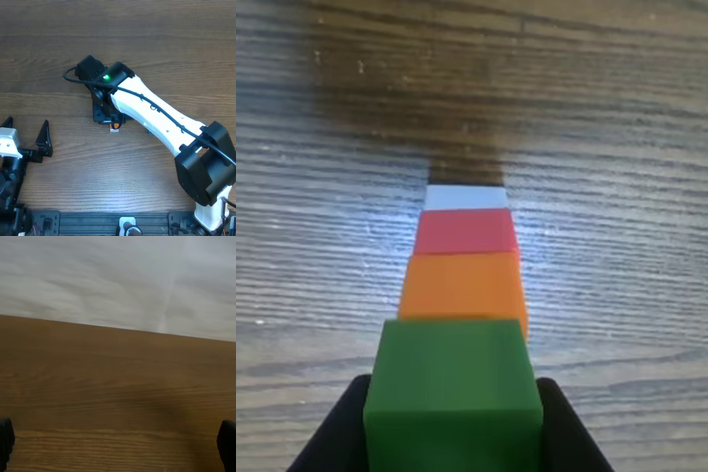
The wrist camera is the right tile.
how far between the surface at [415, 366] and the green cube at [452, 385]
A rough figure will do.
8 mm
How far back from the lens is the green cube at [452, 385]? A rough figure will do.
80 mm
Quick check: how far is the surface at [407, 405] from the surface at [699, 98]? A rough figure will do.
135 mm
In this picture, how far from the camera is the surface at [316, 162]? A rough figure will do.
168 mm
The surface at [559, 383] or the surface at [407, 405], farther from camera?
the surface at [559, 383]
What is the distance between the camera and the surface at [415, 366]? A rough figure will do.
83 mm
